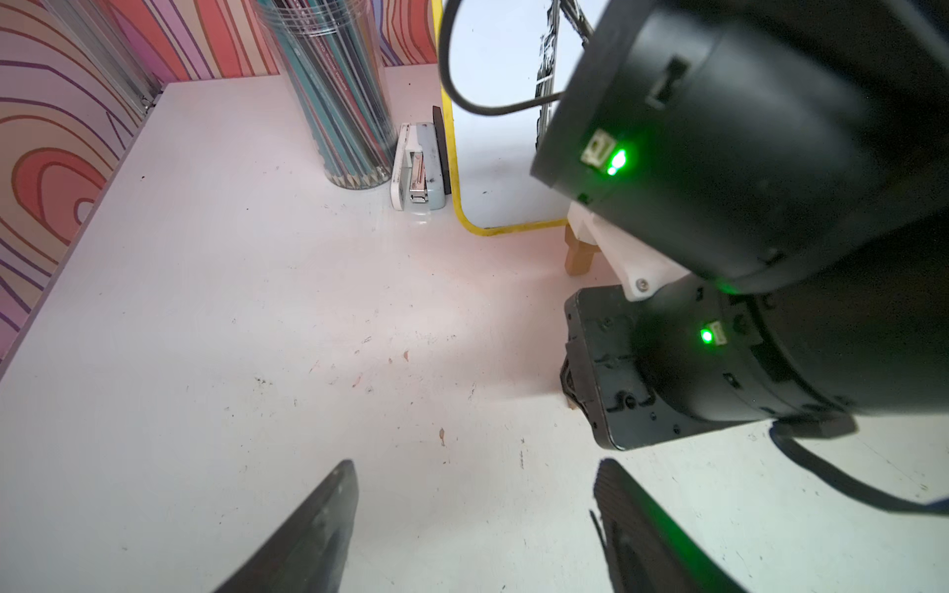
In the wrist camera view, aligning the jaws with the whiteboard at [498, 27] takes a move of 1.3 cm to the right and 12.8 cm up.
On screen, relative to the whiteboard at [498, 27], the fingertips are lower.
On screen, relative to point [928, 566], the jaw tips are higher.
